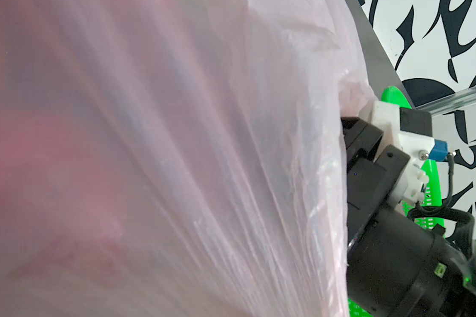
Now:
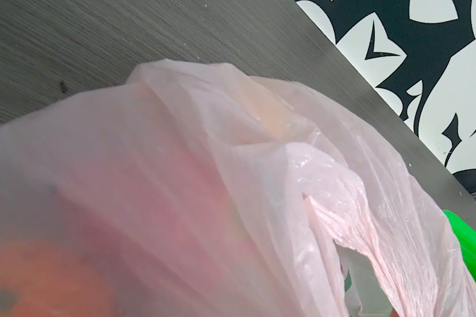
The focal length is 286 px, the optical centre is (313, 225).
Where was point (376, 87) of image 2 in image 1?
out of view
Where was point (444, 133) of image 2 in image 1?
[398, 29]
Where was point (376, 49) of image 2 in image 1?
out of view
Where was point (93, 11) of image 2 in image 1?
out of view
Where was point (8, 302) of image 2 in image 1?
out of view
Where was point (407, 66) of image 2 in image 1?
out of view
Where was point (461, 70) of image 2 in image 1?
out of view
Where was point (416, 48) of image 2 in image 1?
out of view
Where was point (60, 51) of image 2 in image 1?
out of view
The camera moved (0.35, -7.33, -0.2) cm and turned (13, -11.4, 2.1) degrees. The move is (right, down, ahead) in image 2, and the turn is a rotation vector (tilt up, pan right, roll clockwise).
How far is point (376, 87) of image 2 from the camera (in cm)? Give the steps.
Same point in image 1: out of view, so can't triangulate
Estimated depth ~ 61.3 cm
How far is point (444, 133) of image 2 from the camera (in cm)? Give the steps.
Same point in image 1: (398, 29)
Lens distortion: small, but non-square pixels can throw off triangulation
Estimated depth ~ 72.0 cm
